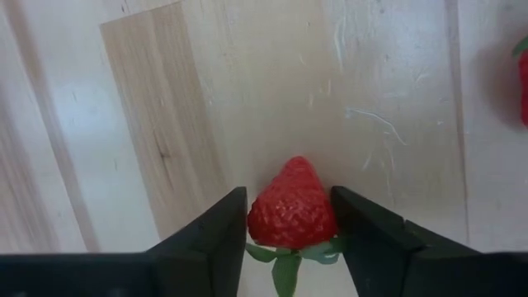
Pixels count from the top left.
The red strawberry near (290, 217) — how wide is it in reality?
1.1 inches
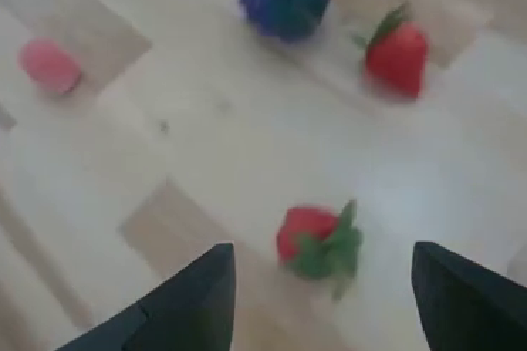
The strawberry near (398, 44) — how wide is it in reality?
1.1 inches
